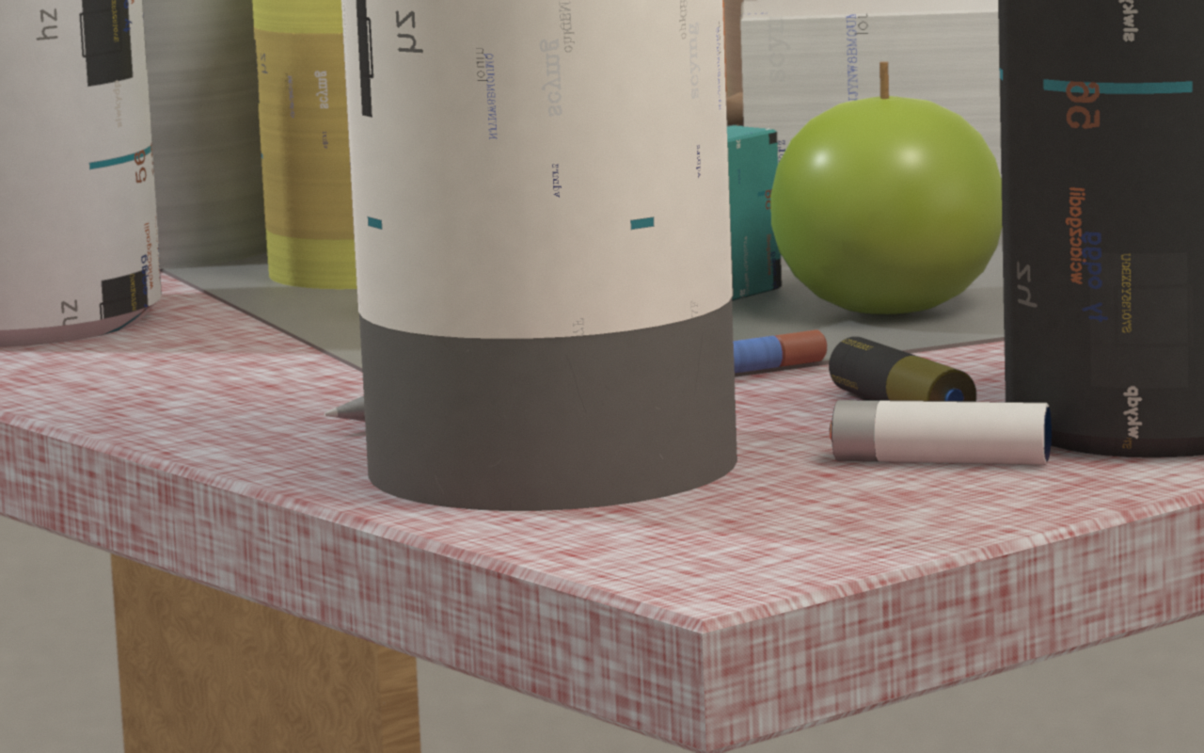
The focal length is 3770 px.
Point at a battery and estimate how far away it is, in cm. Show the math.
Position in the image: (942, 432)
Opposite edges: (830, 431), (1051, 434)
Span in pixels = √((1051 - 830)² + (434 - 431)²) = 221 px
Actual span ≈ 5.2 cm
Depth = focal length · actual span / span in pixels = 3770 · 5.2 / 221 = 88.7 cm
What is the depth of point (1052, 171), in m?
0.872
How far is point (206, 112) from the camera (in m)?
1.167
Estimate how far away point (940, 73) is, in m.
1.181
